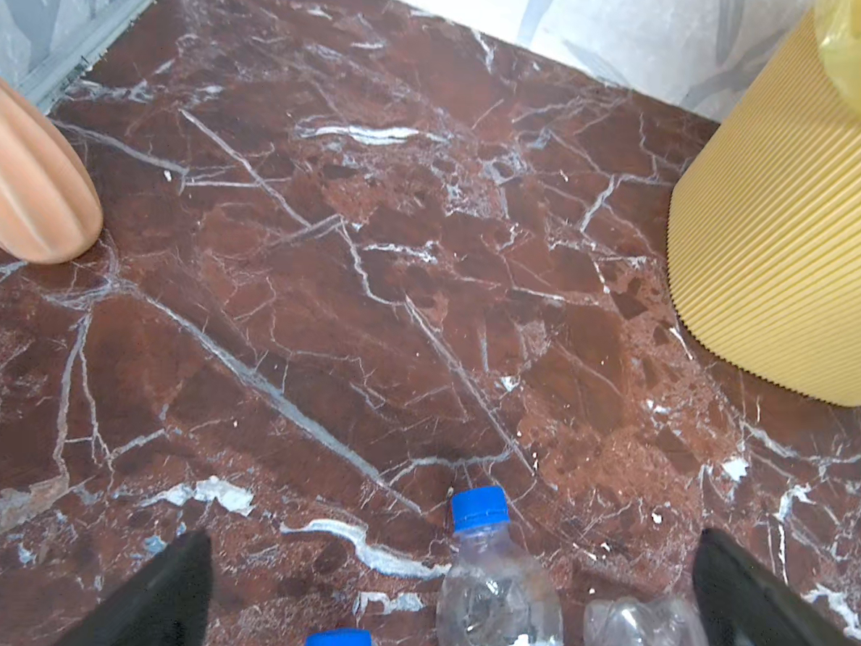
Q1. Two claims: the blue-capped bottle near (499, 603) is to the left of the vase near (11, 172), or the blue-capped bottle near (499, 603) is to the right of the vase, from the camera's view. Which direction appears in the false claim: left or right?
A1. Left.

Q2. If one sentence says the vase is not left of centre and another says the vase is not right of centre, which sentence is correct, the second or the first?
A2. The second.

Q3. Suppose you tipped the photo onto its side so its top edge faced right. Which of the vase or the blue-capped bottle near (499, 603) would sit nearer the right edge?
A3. The vase.

